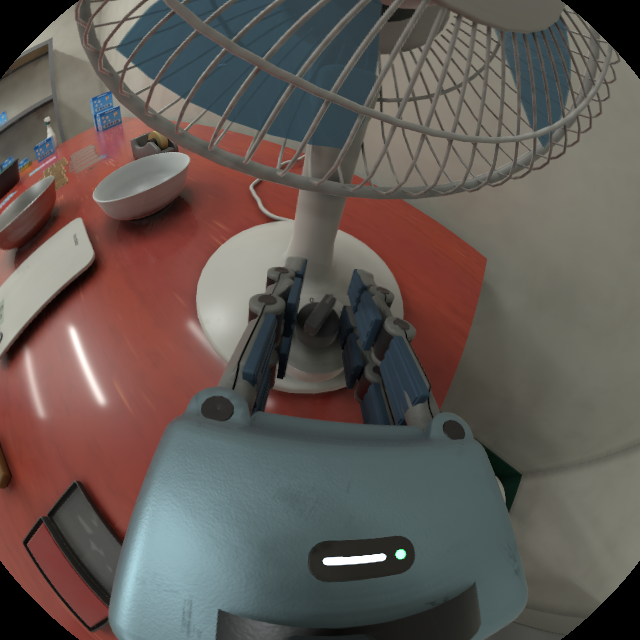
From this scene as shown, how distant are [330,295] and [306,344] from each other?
0.04m

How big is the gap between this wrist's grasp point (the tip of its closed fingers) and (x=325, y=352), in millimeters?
37

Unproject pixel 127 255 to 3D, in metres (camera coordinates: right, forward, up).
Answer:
(-0.242, 0.228, 0.081)

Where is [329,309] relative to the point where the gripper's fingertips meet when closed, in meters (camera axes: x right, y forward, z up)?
(0.004, 0.011, 0.001)

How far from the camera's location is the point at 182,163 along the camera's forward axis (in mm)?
286

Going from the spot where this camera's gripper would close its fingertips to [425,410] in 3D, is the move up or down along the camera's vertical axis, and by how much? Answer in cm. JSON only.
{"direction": "down", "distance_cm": 3.5}

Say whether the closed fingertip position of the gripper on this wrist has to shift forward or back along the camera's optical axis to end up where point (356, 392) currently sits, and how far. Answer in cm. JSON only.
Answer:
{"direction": "back", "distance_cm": 2.6}

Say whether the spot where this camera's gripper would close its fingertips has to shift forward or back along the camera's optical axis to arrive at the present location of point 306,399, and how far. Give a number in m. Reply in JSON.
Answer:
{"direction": "forward", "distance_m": 0.037}

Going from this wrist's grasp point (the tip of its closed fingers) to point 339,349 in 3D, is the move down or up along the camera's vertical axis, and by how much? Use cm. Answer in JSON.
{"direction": "down", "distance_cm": 2.8}

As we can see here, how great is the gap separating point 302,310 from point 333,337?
1.13 inches

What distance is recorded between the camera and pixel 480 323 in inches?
20.16

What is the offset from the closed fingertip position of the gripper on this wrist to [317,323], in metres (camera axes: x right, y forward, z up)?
(-0.004, 0.002, -0.009)

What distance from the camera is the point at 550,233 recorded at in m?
0.28

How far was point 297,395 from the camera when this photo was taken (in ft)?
0.61

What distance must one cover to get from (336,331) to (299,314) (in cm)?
2.8

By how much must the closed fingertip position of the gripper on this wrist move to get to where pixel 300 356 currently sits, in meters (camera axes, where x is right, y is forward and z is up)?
(-0.016, 0.017, -0.032)

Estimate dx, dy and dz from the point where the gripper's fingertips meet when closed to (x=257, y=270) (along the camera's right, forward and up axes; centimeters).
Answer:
(-5.8, 5.7, 3.7)

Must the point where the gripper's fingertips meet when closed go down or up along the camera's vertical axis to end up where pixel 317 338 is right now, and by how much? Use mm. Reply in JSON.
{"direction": "down", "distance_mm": 19}

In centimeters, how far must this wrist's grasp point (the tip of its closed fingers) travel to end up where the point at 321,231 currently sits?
5.7

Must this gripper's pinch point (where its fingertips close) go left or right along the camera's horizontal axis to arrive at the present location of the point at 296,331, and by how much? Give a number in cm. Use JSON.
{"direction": "left", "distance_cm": 1.9}
